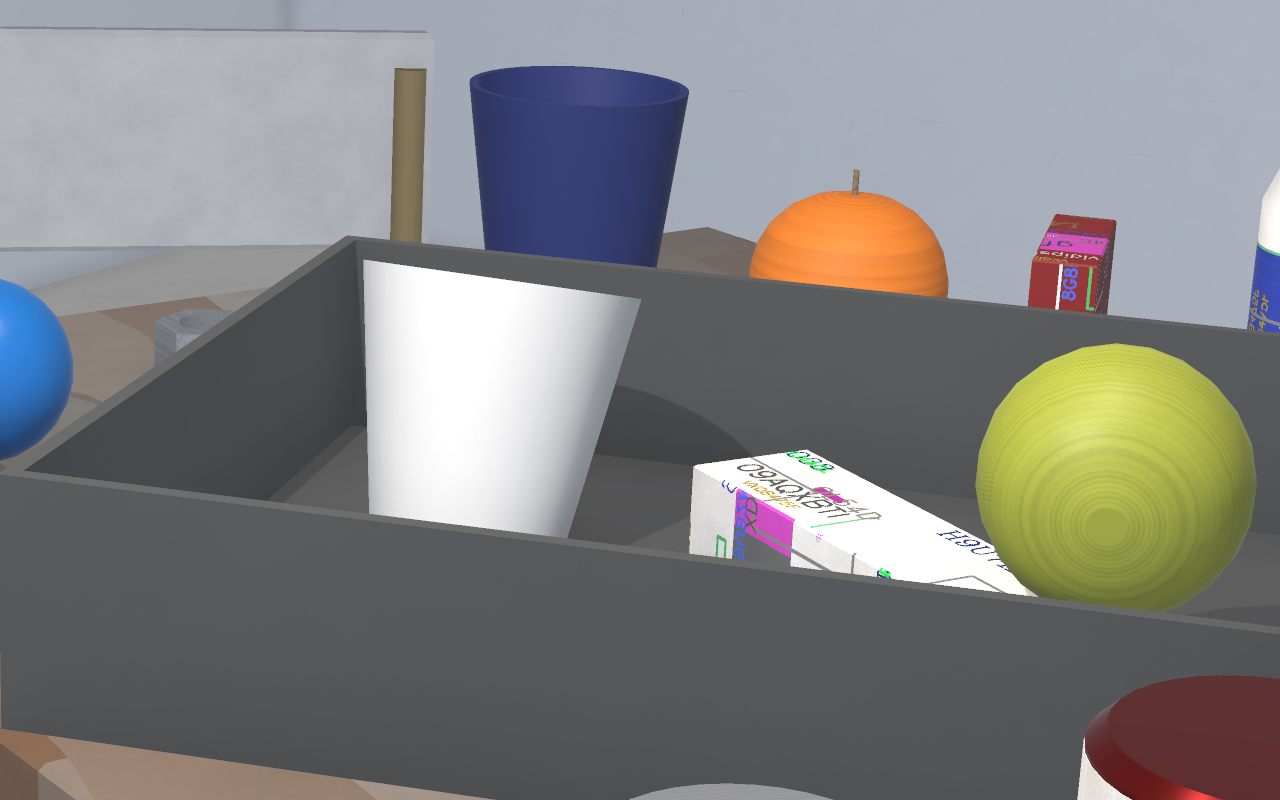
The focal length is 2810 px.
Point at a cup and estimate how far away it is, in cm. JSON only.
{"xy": [576, 160], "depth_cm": 113.6}
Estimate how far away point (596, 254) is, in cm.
115.4
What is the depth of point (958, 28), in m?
4.562
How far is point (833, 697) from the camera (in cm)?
72.7
